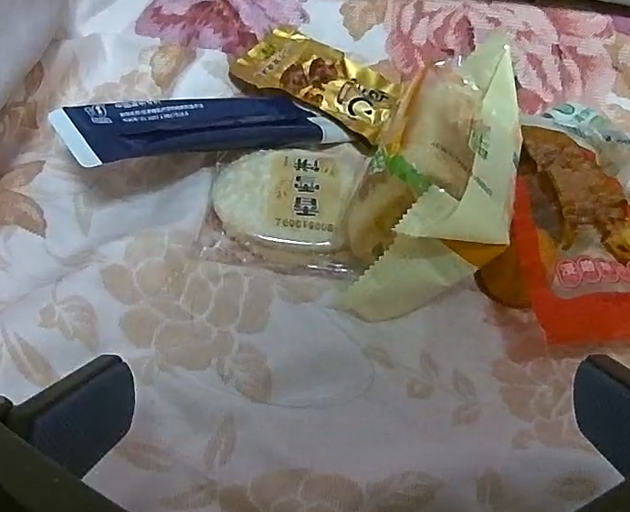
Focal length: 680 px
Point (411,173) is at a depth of 23.5cm.
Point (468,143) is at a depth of 25.2cm.
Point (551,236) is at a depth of 26.9cm.
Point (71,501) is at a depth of 7.1cm.
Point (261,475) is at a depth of 20.3cm.
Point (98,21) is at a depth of 39.9cm.
